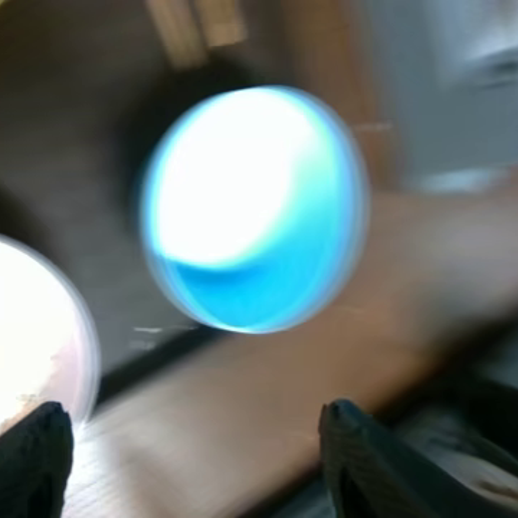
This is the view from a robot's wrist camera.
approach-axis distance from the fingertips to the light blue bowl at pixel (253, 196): 19 centimeters
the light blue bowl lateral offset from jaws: right by 4 centimeters
